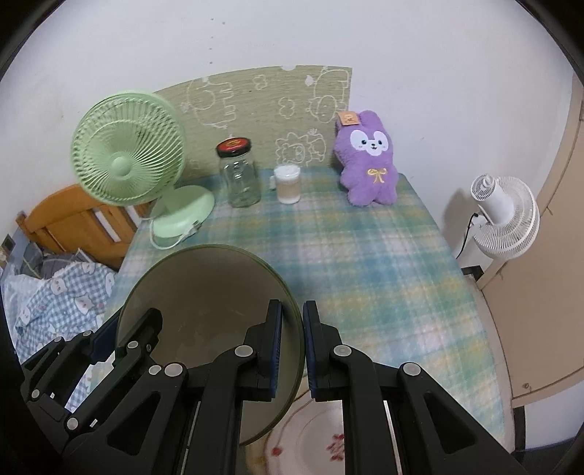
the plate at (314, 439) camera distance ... 19.2 cm
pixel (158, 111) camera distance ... 23.7 cm
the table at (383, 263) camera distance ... 37.5 cm
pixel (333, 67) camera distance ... 36.0 cm
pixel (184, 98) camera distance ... 38.5 cm
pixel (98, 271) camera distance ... 65.6 cm
